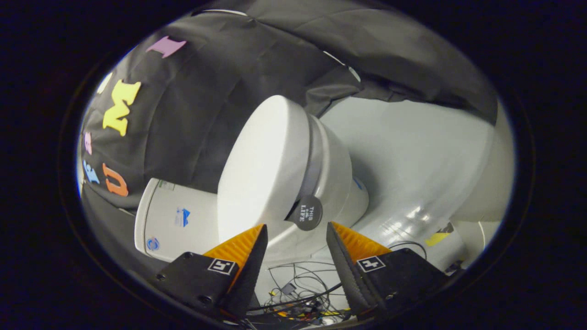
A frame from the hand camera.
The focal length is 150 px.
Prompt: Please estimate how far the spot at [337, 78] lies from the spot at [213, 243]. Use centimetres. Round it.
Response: 118cm

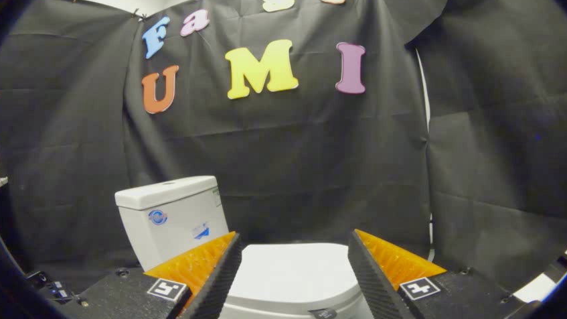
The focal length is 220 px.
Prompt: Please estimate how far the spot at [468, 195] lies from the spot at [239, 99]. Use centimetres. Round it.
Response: 121cm

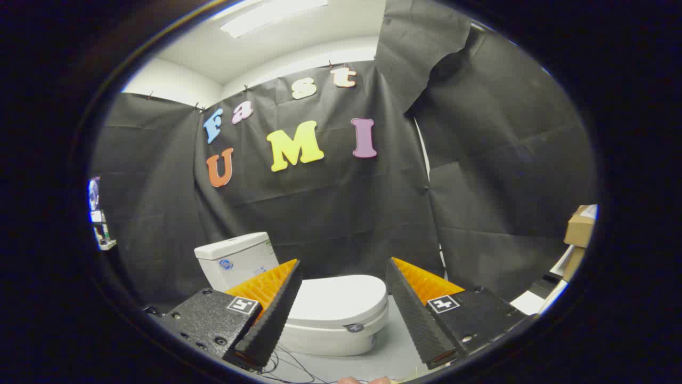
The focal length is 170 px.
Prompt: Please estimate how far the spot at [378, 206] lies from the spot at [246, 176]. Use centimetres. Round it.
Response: 102cm

